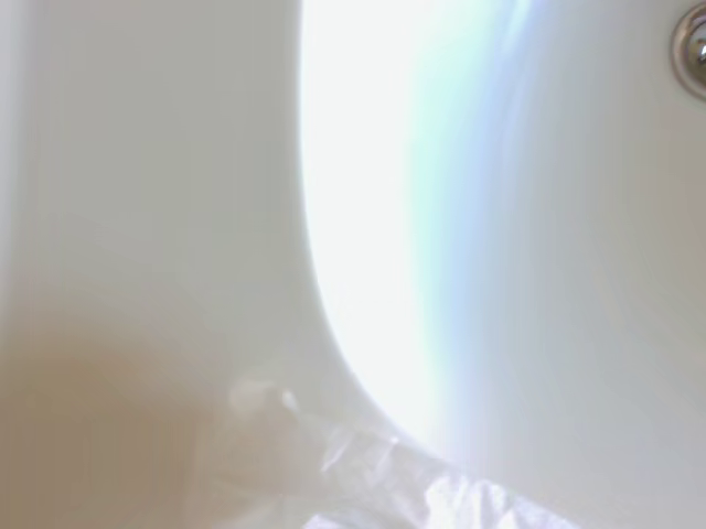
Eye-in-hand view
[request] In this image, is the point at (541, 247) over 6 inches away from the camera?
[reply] Yes
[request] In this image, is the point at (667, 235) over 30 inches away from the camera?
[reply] No
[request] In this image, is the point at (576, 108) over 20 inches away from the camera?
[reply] No
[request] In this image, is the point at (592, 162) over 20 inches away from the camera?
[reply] No
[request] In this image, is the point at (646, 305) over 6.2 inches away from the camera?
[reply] Yes
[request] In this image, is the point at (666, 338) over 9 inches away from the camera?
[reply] Yes
